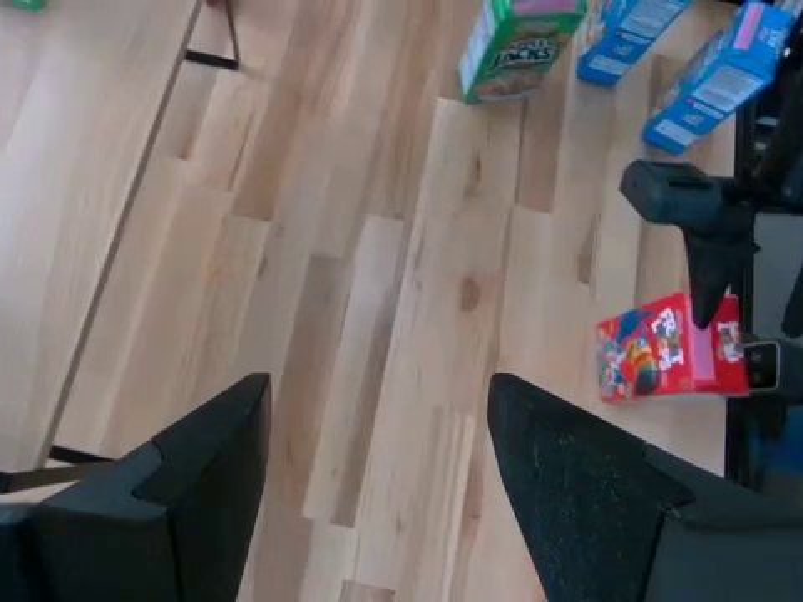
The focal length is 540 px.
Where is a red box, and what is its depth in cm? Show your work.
Pixel: (663, 358)
Edges: (669, 297), (674, 394)
Span in pixels = √((674 - 669)² + (394 - 297)²) = 97 px
True span ≈ 7.2 cm
Distance = focal length · true span / span in pixels = 540 · 7.2 / 97 = 40.1 cm
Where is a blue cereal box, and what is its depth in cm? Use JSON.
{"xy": [730, 67], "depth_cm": 44.5}
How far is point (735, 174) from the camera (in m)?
0.56
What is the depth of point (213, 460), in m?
0.07
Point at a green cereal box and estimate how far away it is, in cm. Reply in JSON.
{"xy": [526, 27], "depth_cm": 45.8}
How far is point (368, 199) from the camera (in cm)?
52.4
